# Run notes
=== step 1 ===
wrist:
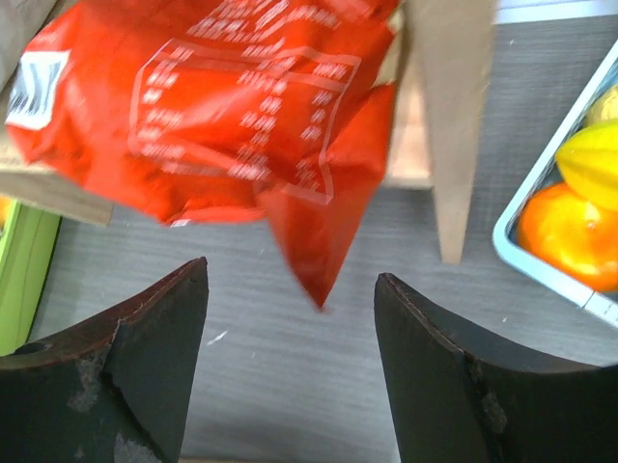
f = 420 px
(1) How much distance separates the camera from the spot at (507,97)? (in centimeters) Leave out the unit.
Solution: 37.6
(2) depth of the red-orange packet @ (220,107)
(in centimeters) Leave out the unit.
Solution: 13.3
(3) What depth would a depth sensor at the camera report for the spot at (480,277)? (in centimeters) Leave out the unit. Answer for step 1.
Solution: 34.9
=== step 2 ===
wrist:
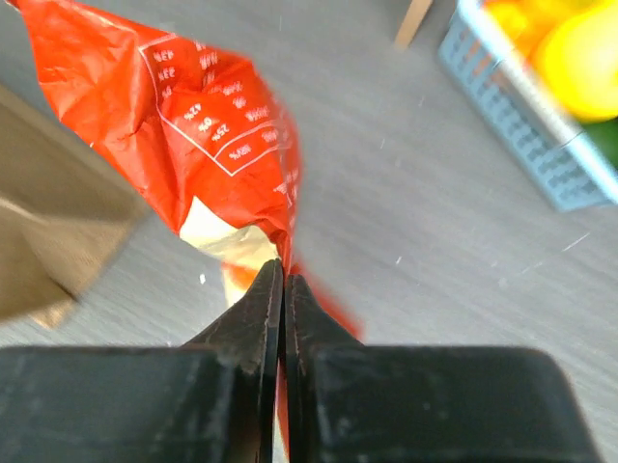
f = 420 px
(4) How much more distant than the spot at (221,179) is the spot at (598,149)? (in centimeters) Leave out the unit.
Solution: 20.3
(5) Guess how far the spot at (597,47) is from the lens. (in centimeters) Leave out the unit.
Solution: 29.1
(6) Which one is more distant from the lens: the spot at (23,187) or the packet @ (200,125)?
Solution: spot at (23,187)
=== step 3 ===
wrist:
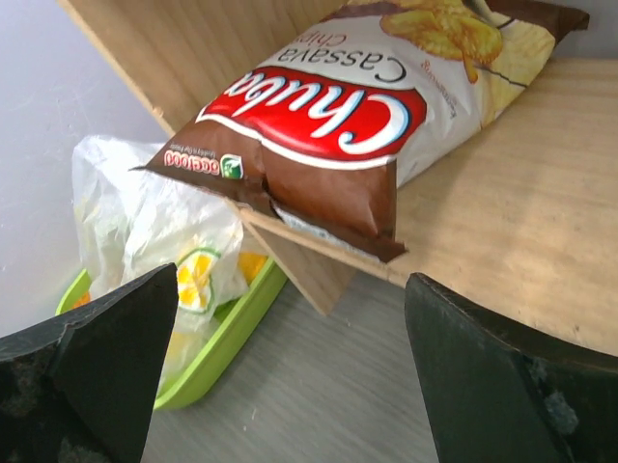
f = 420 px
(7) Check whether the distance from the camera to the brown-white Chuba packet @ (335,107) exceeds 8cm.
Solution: Yes.
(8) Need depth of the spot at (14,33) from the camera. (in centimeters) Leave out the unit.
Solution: 44.5
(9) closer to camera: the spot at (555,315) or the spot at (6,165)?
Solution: spot at (555,315)
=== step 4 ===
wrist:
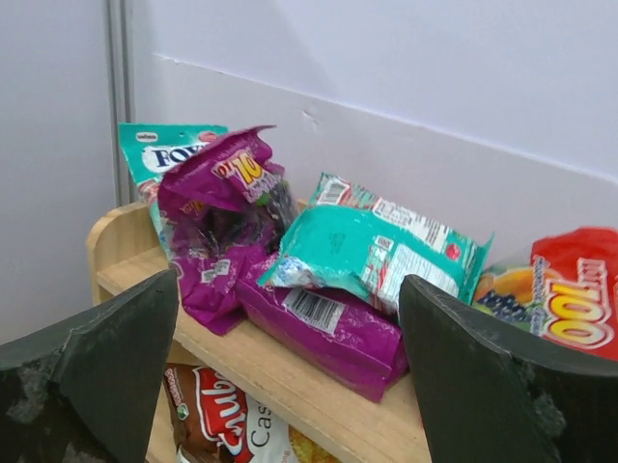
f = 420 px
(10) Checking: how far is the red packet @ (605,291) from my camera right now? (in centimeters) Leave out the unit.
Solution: 24.9
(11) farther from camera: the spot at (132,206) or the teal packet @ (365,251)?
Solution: spot at (132,206)
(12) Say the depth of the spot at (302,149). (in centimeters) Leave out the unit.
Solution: 53.5
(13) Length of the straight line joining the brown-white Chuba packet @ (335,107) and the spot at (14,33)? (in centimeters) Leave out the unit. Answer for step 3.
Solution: 44.5
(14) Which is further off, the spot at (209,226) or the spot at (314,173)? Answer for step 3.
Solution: spot at (209,226)
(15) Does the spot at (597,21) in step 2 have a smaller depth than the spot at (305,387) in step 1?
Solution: Yes.
